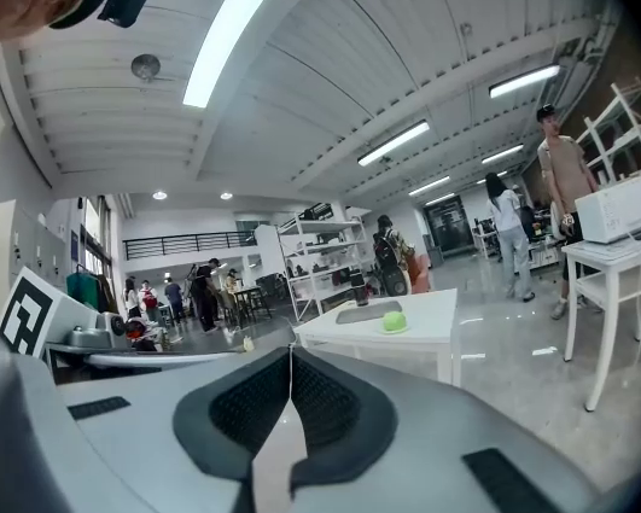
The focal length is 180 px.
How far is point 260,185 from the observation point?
3056mm

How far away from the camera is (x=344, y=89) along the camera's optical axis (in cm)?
168.0

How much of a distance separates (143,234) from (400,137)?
7.468 m

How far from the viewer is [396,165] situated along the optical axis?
3976 mm

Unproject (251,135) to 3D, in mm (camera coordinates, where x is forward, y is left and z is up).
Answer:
(2000, 851, 1587)

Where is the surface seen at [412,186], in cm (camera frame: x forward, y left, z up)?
(520.3, -284.5, 211.3)

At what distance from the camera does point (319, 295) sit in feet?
9.077

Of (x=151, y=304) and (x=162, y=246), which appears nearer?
(x=151, y=304)

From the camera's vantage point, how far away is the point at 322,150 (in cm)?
278.3

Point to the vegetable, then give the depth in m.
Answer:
(394, 322), 0.698 m

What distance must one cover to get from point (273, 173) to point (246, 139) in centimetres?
101.9

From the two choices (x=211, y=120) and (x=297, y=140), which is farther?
(x=297, y=140)

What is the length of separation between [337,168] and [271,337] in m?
3.352

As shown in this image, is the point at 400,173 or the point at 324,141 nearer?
the point at 324,141

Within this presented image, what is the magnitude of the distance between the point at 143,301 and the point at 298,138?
213.91 inches

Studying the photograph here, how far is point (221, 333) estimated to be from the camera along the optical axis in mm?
3038

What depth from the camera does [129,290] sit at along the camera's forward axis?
2717 millimetres

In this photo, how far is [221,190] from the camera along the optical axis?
2519 millimetres
